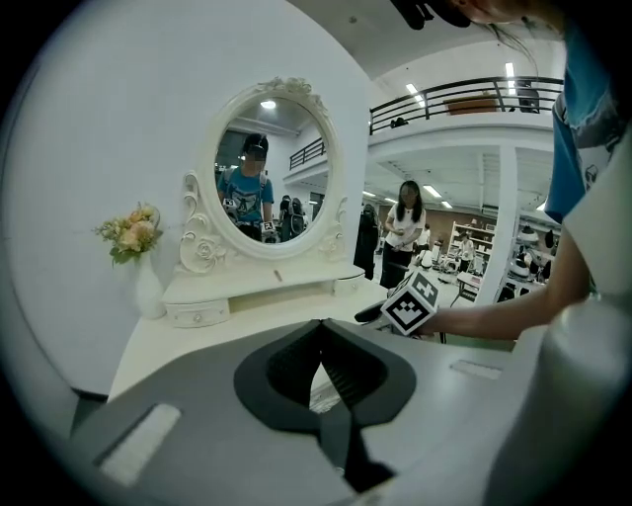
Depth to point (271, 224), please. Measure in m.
Approx. 0.549 m
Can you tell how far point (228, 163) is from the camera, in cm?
Approx. 40.2 cm
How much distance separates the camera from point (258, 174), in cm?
Approx. 47.7 cm
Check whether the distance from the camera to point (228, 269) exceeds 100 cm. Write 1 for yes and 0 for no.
0
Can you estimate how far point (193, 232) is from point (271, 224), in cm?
Approx. 27.0 cm
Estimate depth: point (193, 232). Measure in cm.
Approx. 37.7 cm
